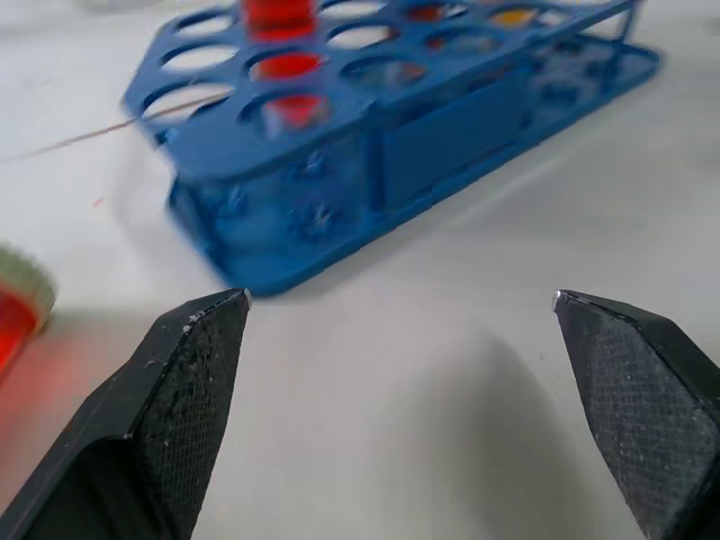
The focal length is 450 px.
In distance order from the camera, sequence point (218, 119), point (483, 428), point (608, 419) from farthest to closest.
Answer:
point (218, 119) > point (483, 428) > point (608, 419)

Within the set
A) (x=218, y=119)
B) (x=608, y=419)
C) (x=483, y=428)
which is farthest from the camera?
(x=218, y=119)

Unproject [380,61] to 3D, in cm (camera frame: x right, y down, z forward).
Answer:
(0.7, -7.3, 15.3)

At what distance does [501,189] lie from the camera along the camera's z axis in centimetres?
16.7

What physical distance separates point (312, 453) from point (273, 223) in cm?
8.2

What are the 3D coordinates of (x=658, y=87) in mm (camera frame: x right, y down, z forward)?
(147, -91, 216)

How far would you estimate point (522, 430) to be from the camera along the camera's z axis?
0.333 feet

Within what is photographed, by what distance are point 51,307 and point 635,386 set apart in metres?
0.147

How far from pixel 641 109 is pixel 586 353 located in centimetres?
16.9

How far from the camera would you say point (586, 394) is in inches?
3.46

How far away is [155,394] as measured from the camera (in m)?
0.060

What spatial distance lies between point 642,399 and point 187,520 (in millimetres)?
73

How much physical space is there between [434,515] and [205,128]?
0.113m

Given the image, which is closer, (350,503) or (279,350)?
(350,503)

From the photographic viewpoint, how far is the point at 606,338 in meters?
0.079

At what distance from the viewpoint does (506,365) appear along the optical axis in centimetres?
11.4

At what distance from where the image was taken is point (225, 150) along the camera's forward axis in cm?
11.6

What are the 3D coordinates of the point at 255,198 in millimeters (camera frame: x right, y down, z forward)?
(-39, -27, 165)

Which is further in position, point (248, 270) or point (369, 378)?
point (248, 270)

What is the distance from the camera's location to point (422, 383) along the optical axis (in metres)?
0.112

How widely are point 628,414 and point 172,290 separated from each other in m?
0.124

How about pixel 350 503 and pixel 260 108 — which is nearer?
pixel 350 503

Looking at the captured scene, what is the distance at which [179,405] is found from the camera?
6.6 cm
